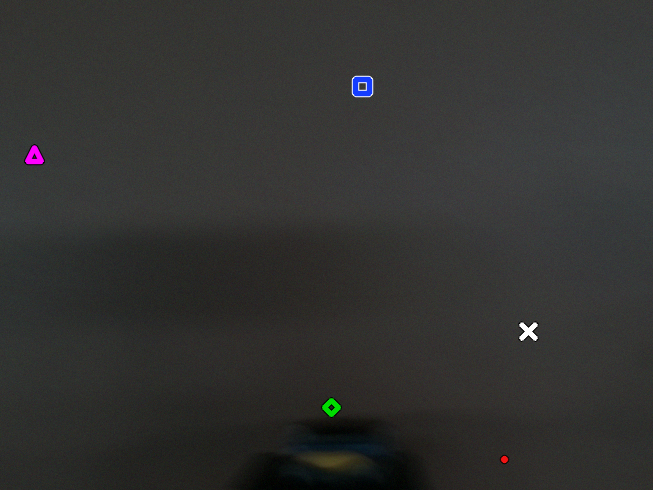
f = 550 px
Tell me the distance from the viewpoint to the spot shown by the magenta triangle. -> It's roughly 18.1 cm from the lens.
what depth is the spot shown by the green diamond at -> It's about 17.9 cm away.
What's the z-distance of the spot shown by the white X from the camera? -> I'd estimate 17.4 cm.
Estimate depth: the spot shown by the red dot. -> Approximately 17.6 cm.
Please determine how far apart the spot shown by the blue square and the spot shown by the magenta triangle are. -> Approximately 10.6 cm.
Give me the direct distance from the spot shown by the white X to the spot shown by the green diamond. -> Approximately 7.0 cm.
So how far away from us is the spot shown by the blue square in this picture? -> It's about 17.3 cm away.
